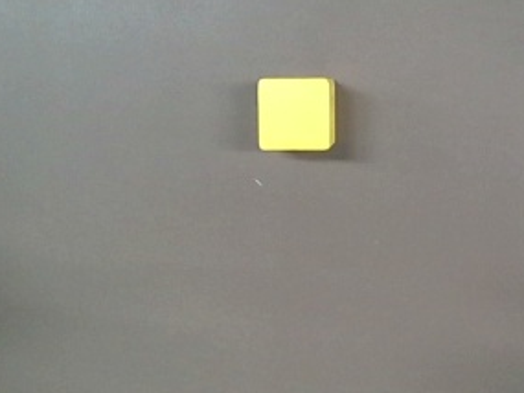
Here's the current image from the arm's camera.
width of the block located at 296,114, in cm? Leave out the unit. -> 5.4
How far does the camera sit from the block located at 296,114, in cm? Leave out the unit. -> 48.8
